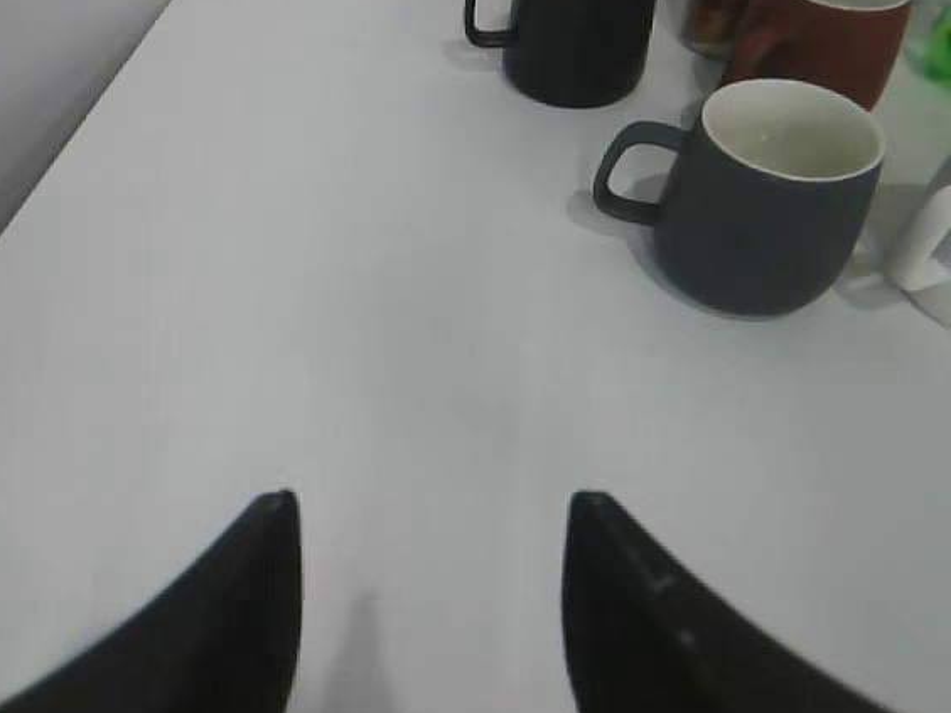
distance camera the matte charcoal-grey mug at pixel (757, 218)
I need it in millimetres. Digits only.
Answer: 355
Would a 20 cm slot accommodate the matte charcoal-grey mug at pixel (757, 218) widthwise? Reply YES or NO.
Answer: YES
